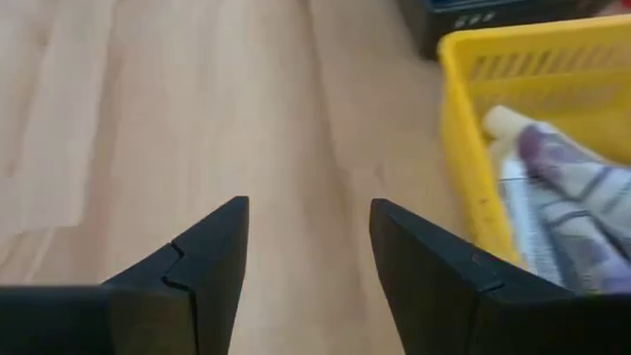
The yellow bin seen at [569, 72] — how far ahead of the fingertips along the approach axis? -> approximately 8.0 cm
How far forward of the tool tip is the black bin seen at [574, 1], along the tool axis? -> approximately 9.6 cm
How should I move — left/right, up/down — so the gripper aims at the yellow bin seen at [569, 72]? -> 12.3 cm to the right / 2.7 cm up
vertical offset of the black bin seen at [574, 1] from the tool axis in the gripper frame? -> 5.7 cm up
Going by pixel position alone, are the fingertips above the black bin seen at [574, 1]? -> no
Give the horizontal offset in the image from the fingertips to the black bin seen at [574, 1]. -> 12.8 cm to the right
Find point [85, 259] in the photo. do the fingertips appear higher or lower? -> higher
